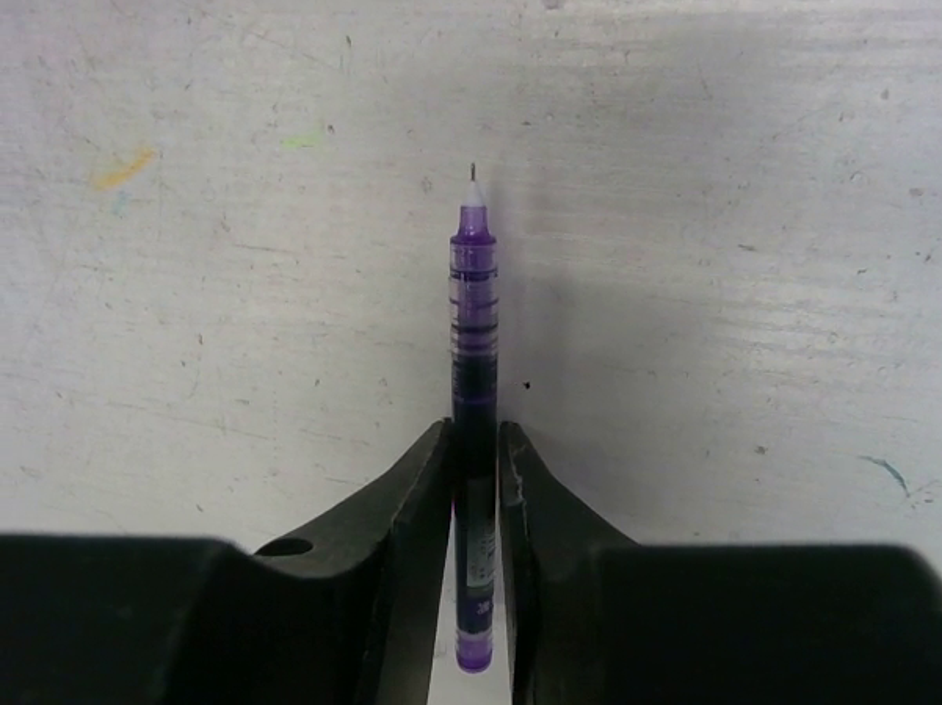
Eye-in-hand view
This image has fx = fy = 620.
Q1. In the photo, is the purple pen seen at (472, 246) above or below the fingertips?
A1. above

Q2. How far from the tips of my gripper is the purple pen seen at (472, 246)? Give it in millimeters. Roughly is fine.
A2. around 50 mm

